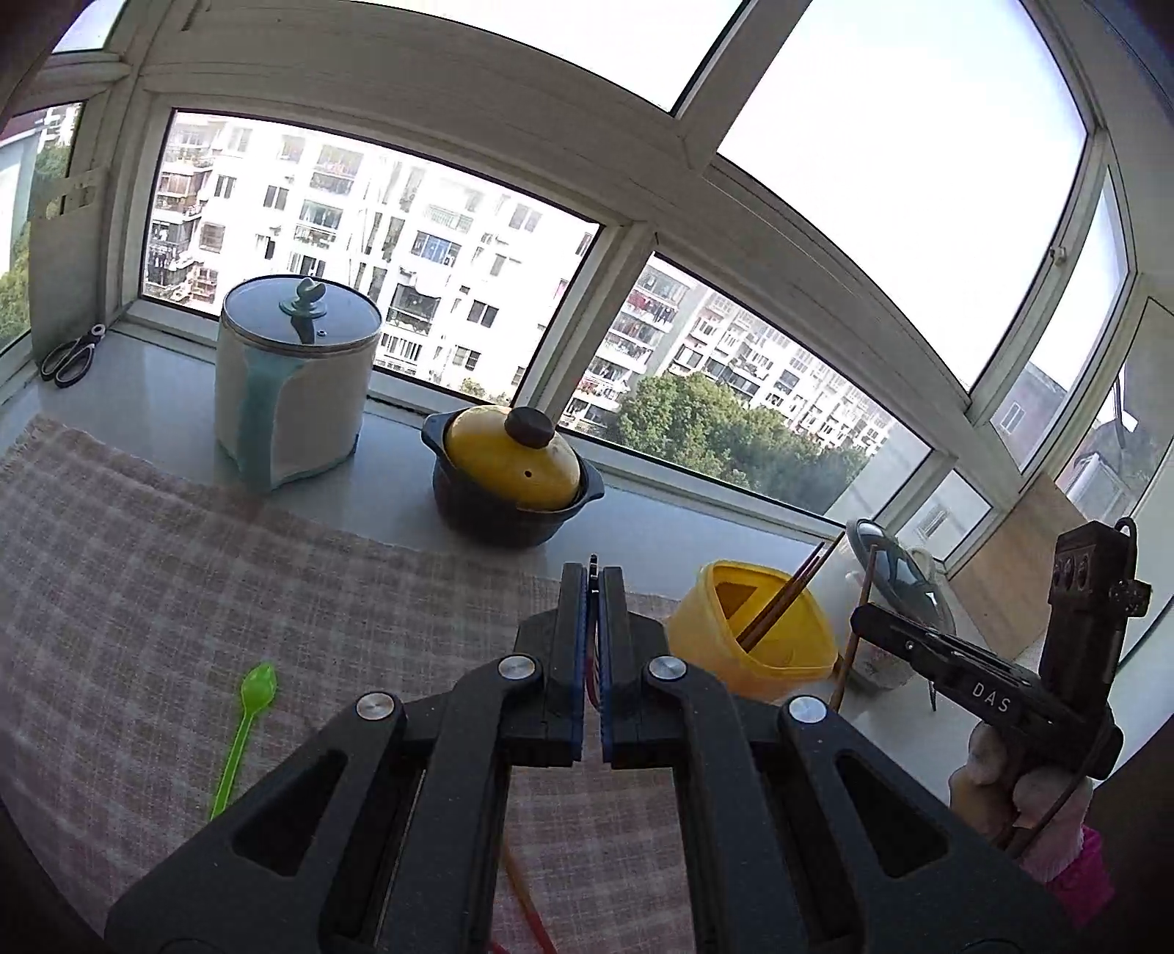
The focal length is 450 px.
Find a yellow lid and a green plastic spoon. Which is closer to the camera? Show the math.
Yellow lid: pixel (511, 452), depth ≈ 42.1 cm
Green plastic spoon: pixel (258, 687), depth ≈ 21.8 cm
Compare the depths: 21.8 < 42.1
Closer: green plastic spoon
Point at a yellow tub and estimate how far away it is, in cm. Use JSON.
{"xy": [797, 654], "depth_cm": 36.8}
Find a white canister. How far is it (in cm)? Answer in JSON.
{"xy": [295, 346], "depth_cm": 29.4}
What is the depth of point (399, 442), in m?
0.506
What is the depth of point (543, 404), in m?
0.579
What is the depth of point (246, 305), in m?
0.299
